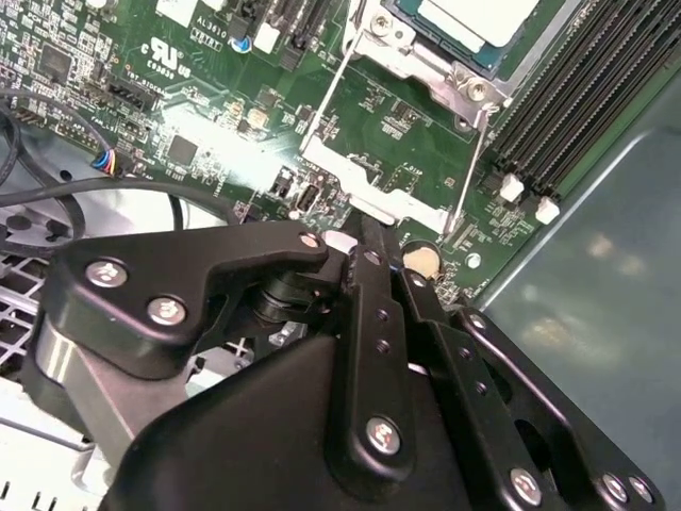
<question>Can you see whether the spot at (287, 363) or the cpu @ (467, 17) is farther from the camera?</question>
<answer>cpu @ (467, 17)</answer>
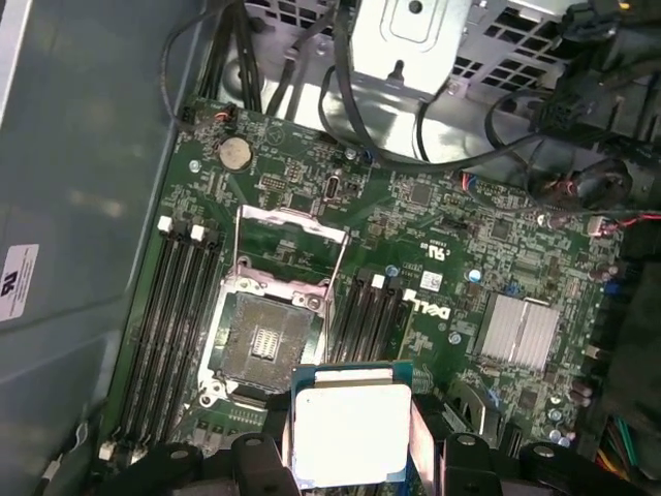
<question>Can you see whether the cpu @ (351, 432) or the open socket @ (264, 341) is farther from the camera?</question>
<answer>open socket</answer>
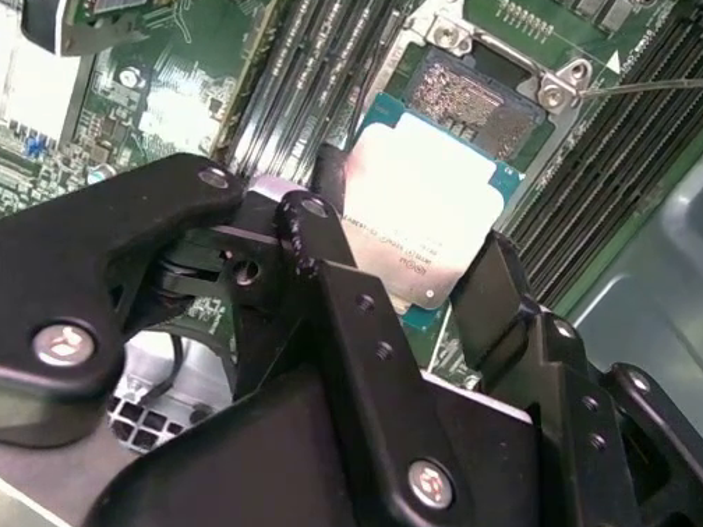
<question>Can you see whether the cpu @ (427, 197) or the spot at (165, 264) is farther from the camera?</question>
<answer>cpu @ (427, 197)</answer>
